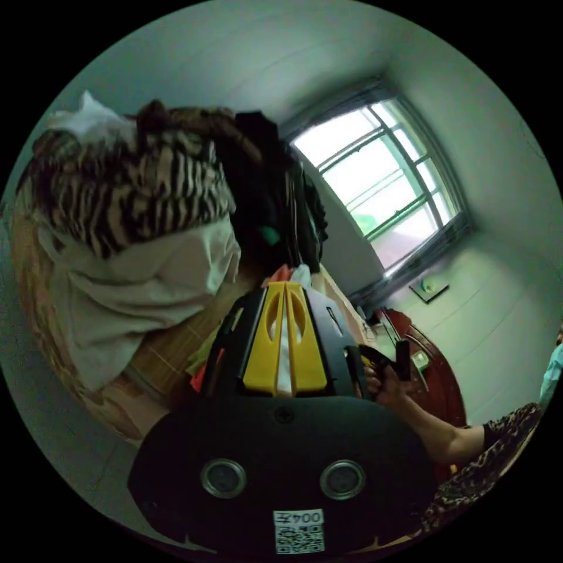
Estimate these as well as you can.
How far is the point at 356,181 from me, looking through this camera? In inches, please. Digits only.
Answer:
85.5
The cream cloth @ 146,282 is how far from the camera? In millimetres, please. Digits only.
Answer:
174
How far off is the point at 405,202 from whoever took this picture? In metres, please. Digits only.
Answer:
2.180
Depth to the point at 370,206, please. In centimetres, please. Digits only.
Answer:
234.0
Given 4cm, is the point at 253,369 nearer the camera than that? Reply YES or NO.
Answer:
NO
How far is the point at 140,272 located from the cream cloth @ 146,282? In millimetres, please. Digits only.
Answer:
20
